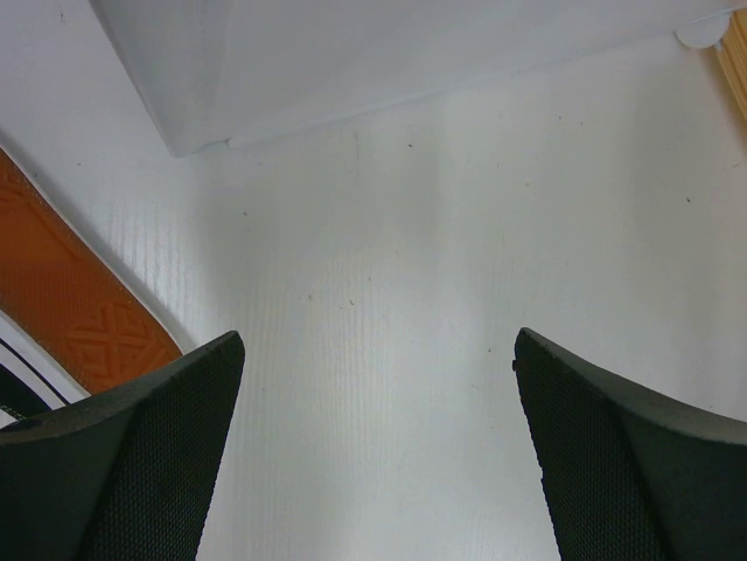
distance, fingertips to the orange-brown sole at (61, 295)	6.3 inches
